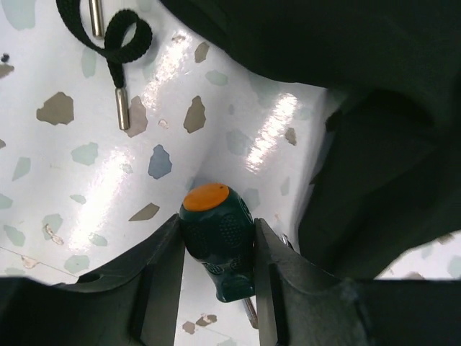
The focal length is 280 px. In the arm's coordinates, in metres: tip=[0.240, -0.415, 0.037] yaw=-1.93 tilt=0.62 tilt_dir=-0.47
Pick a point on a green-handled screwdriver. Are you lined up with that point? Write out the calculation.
Green-handled screwdriver: at (217, 223)
Going straight down, the gripper lands at: (219, 221)
Gap right in the image ≈ -0.002 m
Gap up in the image ≈ 0.008 m
Image right, in the arm's axes = (cos(yaw), sin(yaw)) = (cos(-1.93), sin(-1.93)) = (-0.352, -0.936)
Image up, in the arm's axes = (-sin(yaw), cos(yaw)) = (0.936, -0.352)
Move = gap right × image right + gap up × image up = -0.002 × (-0.352, -0.936) + 0.008 × (0.936, -0.352) = (0.008, -0.001) m
Target = tip + move = (0.240, -0.415) + (0.008, -0.001) = (0.248, -0.416) m
Distance to move = √(0.008² + (-0.001)²) = 0.008 m
Lined up (within 0.02 m)? 0.008 < 0.02, so yes
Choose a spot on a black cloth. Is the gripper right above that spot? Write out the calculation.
Black cloth: at (386, 196)
Going straight down, the gripper lands at: (219, 221)
Gap right in the image ≈ 0.088 m
Gap up in the image ≈ 0.014 m
Image right, in the arm's axes = (cos(yaw), sin(yaw)) = (cos(-1.93), sin(-1.93)) = (-0.352, -0.936)
Image up, in the arm's axes = (-sin(yaw), cos(yaw)) = (0.936, -0.352)
Move = gap right × image right + gap up × image up = 0.088 × (-0.352, -0.936) + 0.014 × (0.936, -0.352) = (-0.018, -0.087) m
Target = tip + move = (0.240, -0.415) + (-0.018, -0.087) = (0.222, -0.502) m
Distance to move = √((-0.018)² + (-0.087)²) = 0.089 m
Lined up (within 0.02 m)? 0.089 ≥ 0.02, so no
